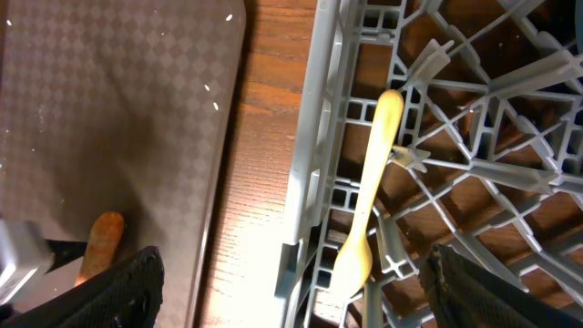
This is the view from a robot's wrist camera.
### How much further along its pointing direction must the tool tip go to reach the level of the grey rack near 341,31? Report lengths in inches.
Approx. 4 inches

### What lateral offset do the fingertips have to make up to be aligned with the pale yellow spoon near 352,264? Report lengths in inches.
Right 2 inches

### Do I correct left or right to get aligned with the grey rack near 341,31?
Right

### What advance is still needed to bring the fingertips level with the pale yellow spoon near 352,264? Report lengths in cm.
Approx. 9 centimetres

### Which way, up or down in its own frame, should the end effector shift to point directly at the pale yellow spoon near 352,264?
Down

